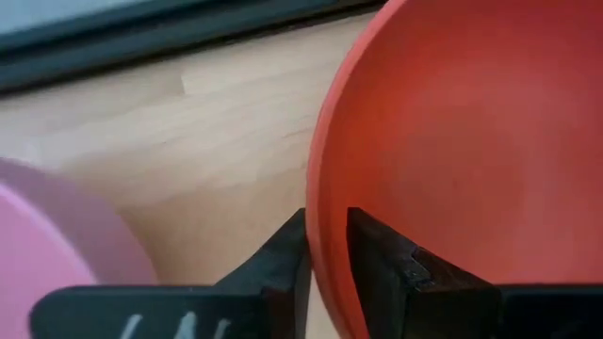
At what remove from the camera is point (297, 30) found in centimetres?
14.9

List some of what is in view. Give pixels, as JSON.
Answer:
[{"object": "pink bowl", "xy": [57, 246]}]

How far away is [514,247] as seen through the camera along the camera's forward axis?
0.136 meters

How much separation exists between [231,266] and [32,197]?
92mm

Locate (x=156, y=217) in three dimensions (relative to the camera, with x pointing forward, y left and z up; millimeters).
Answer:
(153, 74, -23)

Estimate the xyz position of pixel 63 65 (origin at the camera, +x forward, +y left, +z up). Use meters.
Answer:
(0.137, 0.109, 0.049)

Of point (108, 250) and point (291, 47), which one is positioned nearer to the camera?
point (108, 250)

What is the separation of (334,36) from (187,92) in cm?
7.8

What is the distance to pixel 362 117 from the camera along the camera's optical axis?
118 mm

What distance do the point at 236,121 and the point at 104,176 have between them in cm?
7.2

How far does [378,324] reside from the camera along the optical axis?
0.247 feet

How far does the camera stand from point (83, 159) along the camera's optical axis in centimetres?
15.1

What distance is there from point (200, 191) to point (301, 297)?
9.9 cm

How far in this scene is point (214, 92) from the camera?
0.150m

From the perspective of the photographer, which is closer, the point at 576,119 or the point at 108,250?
the point at 108,250

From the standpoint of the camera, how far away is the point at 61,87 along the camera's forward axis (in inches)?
5.87

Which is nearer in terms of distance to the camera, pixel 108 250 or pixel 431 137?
pixel 108 250

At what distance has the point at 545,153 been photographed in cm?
13.5
